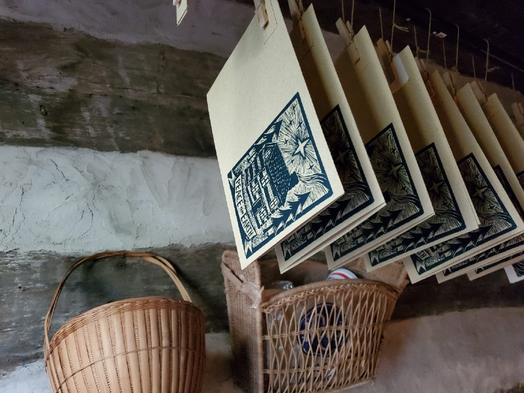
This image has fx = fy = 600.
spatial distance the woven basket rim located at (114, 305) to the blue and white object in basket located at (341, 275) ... 0.51 m
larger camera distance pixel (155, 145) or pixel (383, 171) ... pixel (155, 145)
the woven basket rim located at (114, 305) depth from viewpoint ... 0.91 m
